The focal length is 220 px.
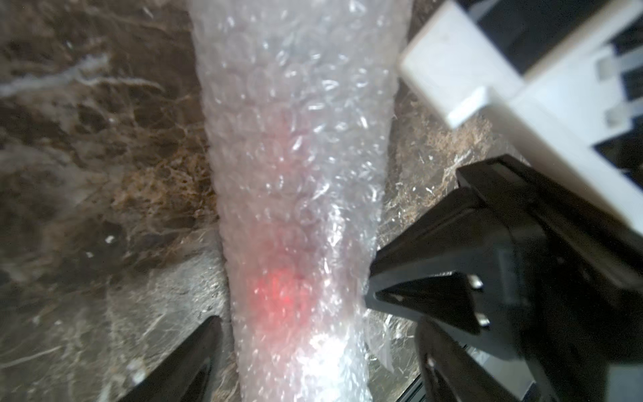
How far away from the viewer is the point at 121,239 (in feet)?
0.33

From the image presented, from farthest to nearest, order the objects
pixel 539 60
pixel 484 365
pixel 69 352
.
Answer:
pixel 484 365 > pixel 69 352 > pixel 539 60

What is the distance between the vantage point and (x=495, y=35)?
60 millimetres

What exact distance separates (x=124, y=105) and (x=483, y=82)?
130 millimetres

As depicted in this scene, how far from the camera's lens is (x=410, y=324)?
0.24 m

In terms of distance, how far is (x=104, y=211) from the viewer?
96 millimetres

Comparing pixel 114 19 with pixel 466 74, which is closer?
pixel 466 74

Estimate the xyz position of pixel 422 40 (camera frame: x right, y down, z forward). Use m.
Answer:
(0.030, -0.044, 0.065)

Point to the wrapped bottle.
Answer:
(288, 208)

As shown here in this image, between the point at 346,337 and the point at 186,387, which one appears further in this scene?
the point at 346,337

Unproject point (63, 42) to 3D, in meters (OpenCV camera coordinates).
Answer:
(-0.091, -0.053, 0.081)

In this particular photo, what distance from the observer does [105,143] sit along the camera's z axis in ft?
0.30

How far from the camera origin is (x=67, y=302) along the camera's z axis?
3.81 inches

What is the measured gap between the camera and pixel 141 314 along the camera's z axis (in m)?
0.11

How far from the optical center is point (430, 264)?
0.10 m

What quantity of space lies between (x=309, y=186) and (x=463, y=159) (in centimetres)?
19.6

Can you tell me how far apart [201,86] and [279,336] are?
11.7 cm

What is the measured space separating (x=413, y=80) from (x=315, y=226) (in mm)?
62
